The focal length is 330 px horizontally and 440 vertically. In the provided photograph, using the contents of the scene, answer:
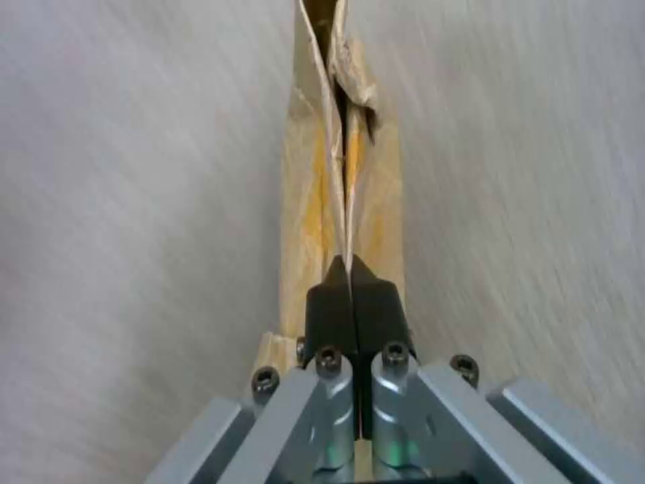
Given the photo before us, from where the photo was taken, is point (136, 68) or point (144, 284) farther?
point (136, 68)

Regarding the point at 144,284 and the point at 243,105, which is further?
the point at 243,105

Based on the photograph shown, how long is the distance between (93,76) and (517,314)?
0.361 m

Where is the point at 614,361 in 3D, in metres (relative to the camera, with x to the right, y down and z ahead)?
(0.179, 0.057, 0.200)

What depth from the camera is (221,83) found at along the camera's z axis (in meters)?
0.276

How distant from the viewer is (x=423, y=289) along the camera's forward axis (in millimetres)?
218

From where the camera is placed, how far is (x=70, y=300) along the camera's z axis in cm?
22.6

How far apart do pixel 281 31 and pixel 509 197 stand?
0.211 metres

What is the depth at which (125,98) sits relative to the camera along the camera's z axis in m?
0.276

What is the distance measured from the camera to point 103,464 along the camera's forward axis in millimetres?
196

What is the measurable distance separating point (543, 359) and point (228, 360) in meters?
0.196

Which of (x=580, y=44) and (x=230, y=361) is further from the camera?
(x=580, y=44)

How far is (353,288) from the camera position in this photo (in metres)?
0.118

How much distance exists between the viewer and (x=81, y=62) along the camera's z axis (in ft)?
0.949

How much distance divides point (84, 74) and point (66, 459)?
0.230m

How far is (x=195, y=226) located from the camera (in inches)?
9.39

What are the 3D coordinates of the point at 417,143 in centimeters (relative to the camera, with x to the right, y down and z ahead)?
(7.2, -5.4, 25.1)

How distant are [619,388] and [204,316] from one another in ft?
0.848

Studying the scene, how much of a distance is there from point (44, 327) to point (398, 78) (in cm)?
29.2

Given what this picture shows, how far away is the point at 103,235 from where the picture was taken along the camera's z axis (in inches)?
9.43

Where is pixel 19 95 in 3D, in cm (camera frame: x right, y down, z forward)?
(-25.9, -9.2, 28.2)
